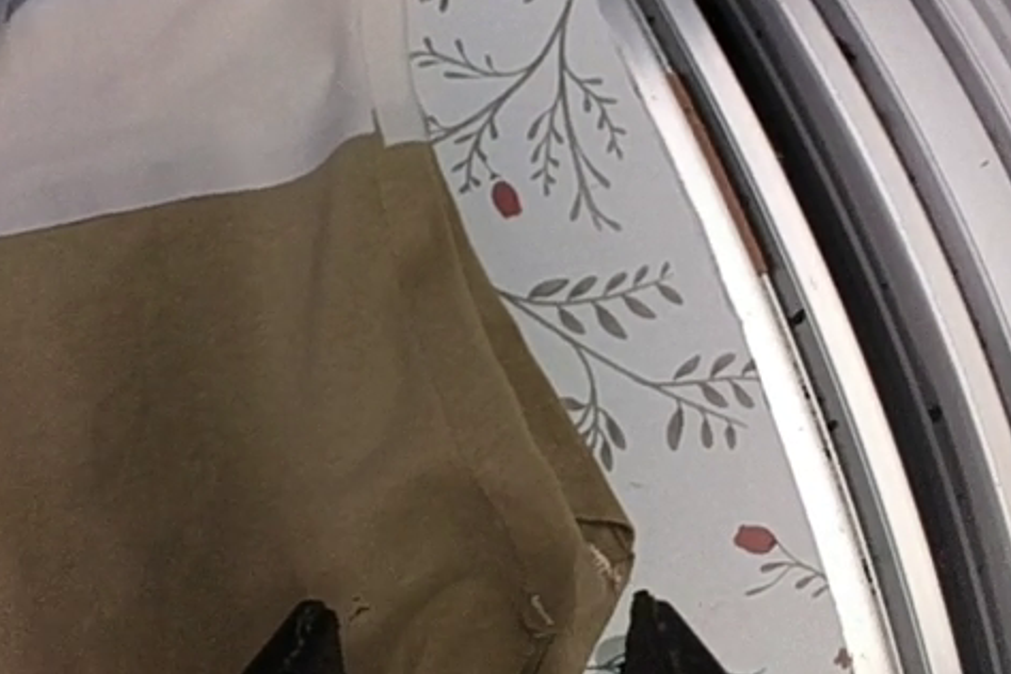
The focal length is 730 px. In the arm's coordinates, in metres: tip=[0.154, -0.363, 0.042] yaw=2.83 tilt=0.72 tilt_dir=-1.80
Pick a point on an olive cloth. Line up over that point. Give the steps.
Olive cloth: at (225, 384)
Spot straight below the gripper: (498, 594)
Gap right in the image ≈ -0.055 m
Gap up in the image ≈ 0.040 m
Image right, in the arm's axes = (cos(yaw), sin(yaw)) = (cos(2.83), sin(2.83)) = (-0.952, 0.307)
Image up, in the arm's axes = (-sin(yaw), cos(yaw)) = (-0.307, -0.952)
Move = gap right * image right + gap up * image up = -0.055 * (-0.952, 0.307) + 0.040 * (-0.307, -0.952) = (0.040, -0.055) m
Target = tip + move = (0.154, -0.363) + (0.040, -0.055) = (0.194, -0.418) m
Length of the move = sqrt(0.040^2 + (-0.055)^2) = 0.068 m
Lined up to begin with (within 0.02 m)? 0.068 >= 0.02, so no
